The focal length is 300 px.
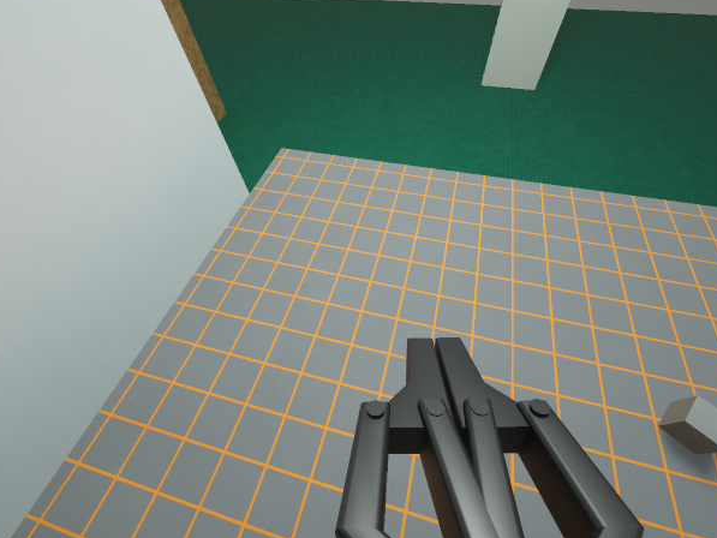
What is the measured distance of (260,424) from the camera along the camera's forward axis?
0.224 m

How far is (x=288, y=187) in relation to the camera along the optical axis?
370 mm

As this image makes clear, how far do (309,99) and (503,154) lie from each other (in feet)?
4.955

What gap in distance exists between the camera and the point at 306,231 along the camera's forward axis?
329 millimetres

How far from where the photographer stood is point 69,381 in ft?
1.010

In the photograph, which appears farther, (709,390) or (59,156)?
(59,156)

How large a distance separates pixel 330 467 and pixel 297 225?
228 millimetres

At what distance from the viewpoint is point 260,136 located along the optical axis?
83.81 inches

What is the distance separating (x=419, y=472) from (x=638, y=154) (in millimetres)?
2464

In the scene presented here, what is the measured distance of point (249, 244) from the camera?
323 millimetres

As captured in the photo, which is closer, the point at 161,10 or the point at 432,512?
the point at 432,512

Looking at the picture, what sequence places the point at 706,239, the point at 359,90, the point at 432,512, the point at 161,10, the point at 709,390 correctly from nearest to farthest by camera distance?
the point at 432,512, the point at 709,390, the point at 706,239, the point at 161,10, the point at 359,90

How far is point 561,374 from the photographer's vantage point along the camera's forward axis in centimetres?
23.0

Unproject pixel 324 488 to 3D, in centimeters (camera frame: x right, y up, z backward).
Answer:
(-2.2, -14.3, -19.9)

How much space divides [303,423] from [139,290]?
0.272 m

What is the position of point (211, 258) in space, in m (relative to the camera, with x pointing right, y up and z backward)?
(-0.149, 0.011, -0.315)

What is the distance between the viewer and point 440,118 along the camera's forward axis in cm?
214.3

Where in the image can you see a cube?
[699, 425]
